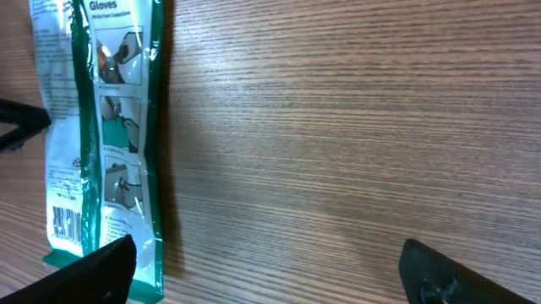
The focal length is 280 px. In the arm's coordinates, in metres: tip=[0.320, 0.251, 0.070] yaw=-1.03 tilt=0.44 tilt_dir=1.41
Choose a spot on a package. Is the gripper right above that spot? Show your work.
Package: pixel (96, 36)
Going straight down, the gripper lands at: (313, 189)
Error right in the image ≈ -0.164 m
Error up in the image ≈ 0.102 m
Image right, in the arm's axes = (cos(yaw), sin(yaw)) = (cos(-1.03), sin(-1.03)) = (0.515, -0.857)
Image up, in the arm's axes = (-sin(yaw), cos(yaw)) = (0.857, 0.515)
Move = error right · image right + error up · image up = -0.164 · (0.515, -0.857) + 0.102 · (0.857, 0.515) = (0.003, 0.193) m
Goal = tip + move = (0.320, 0.251) + (0.003, 0.193) = (0.323, 0.444) m
Distance to move = √(0.003² + 0.193²) = 0.193 m
Lined up (within 0.02 m)? 0.193 ≥ 0.02, so no
